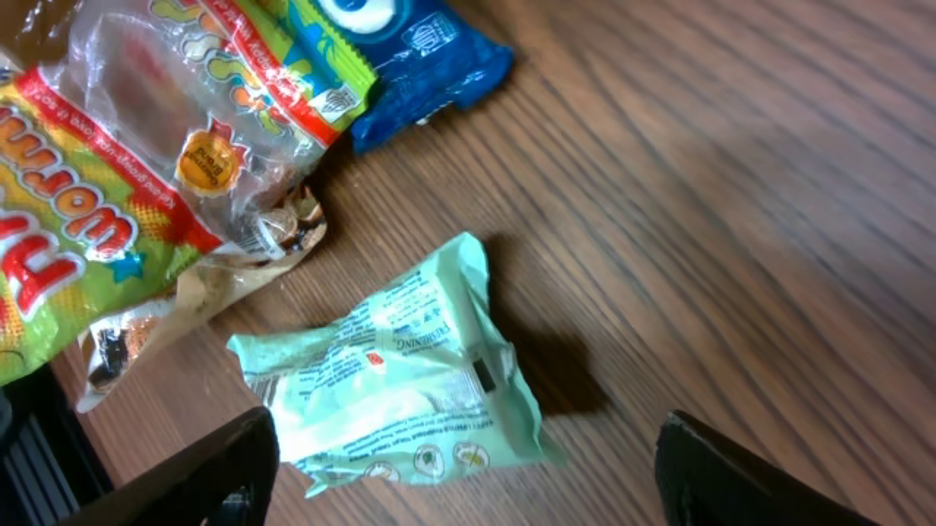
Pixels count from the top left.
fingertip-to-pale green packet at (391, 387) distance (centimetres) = 6.5
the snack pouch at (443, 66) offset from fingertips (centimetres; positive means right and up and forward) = [-0.7, +6.5, +9.6]
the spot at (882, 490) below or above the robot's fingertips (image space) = below
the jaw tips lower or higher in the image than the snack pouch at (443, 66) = lower
